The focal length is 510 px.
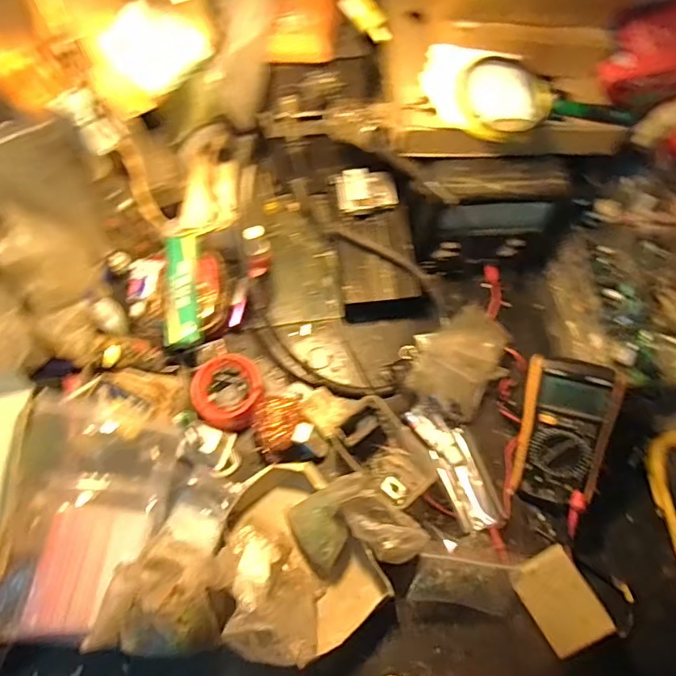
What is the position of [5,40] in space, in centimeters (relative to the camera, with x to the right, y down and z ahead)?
(-27.4, -24.5, 40.2)

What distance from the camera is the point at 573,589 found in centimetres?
55.1

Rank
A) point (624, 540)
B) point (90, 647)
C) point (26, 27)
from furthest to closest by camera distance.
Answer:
1. point (624, 540)
2. point (90, 647)
3. point (26, 27)

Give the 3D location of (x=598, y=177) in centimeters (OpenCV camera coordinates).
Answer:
(34.3, -21.2, 67.1)

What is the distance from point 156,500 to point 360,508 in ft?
0.753

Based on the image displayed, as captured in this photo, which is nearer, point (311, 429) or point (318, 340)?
point (311, 429)

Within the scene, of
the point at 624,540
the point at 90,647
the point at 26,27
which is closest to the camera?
the point at 26,27

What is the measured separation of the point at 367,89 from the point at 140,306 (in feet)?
1.277

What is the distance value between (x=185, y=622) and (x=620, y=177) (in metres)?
0.729

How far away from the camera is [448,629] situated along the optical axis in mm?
585

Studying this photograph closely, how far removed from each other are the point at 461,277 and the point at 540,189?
19.2 cm

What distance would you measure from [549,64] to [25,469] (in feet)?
2.417

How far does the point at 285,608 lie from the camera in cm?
52.5

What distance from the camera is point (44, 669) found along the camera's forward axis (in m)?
0.562

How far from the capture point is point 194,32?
0.463 m

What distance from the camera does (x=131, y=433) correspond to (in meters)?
0.600

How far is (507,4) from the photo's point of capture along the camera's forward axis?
1.717 ft

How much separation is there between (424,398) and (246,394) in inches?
8.52

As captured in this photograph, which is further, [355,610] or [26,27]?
[355,610]

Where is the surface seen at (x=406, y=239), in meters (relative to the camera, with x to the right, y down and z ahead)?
(0.092, -0.133, 0.680)

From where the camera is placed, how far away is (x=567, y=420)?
569 mm

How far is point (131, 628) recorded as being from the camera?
1.737ft

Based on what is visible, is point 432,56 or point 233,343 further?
point 233,343
